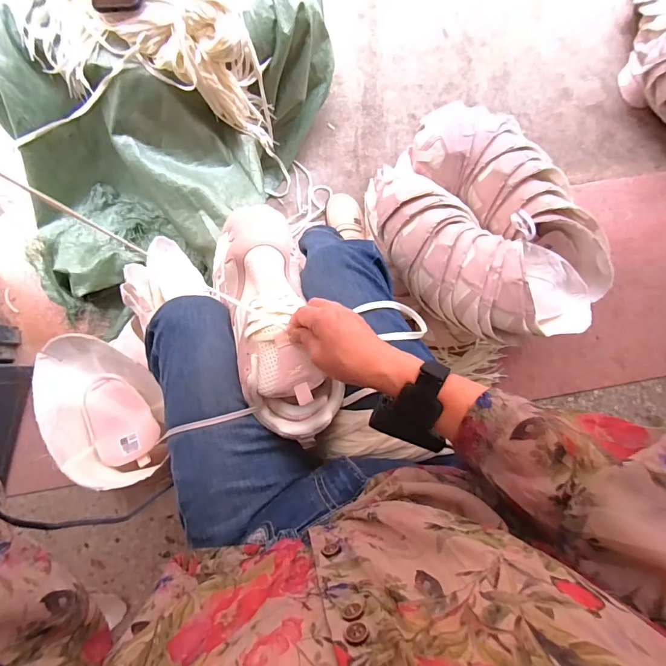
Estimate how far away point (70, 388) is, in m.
0.50
